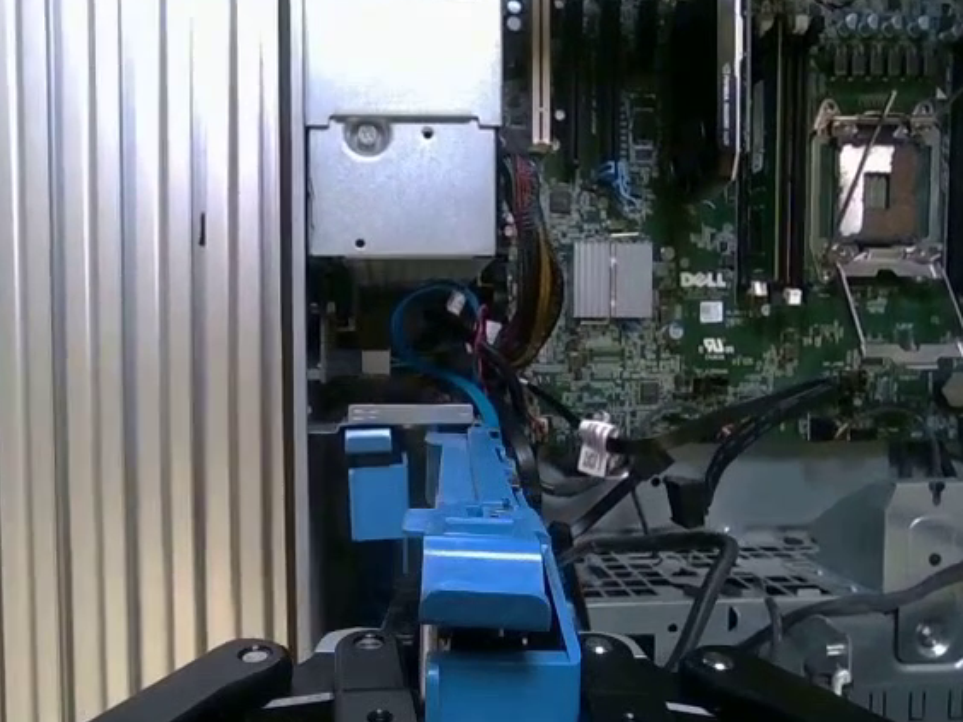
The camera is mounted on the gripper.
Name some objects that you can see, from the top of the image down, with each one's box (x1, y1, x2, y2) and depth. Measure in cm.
cpu processor: [809, 99, 944, 275], 37.8 cm
blue cable: [594, 160, 639, 207], 35.9 cm
blue cable: [391, 283, 500, 428], 28.2 cm
black cable: [476, 341, 528, 420], 29.7 cm
black cable: [608, 377, 840, 476], 37.3 cm
black cable: [705, 382, 837, 497], 24.1 cm
black cable: [492, 396, 543, 514], 28.8 cm
black cable: [570, 473, 642, 541], 36.3 cm
black cable: [541, 475, 606, 498], 37.4 cm
black cable: [738, 562, 963, 652], 27.0 cm
black cable: [756, 579, 784, 662], 25.4 cm

